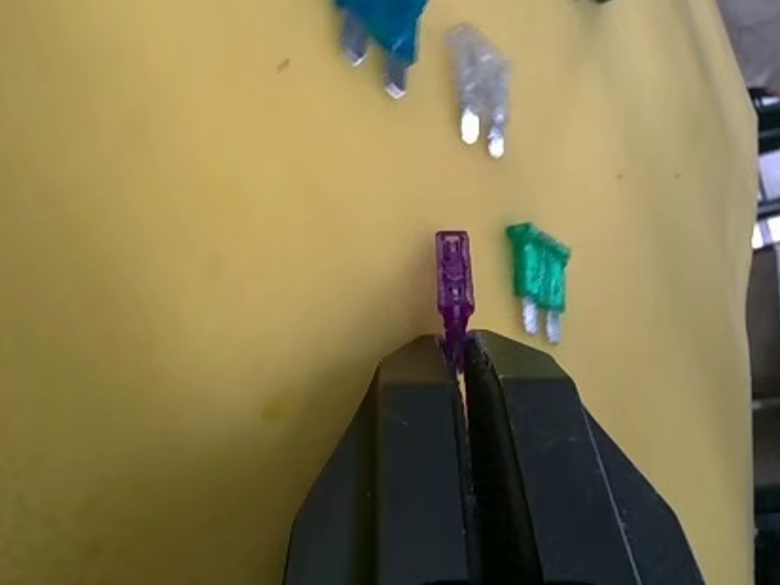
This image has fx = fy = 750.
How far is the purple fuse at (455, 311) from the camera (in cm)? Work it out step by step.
Physical span ≈ 2.0 cm
Edges: (450, 231), (460, 372)
Apparent span = √((460 - 450)² + (372 - 231)²) = 141 px
Depth = focal length × physical span / apparent span = 750 × 2.0 / 141 = 10.6 cm
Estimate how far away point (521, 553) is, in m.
0.063
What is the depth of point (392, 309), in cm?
9.7
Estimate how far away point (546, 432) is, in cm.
7.2
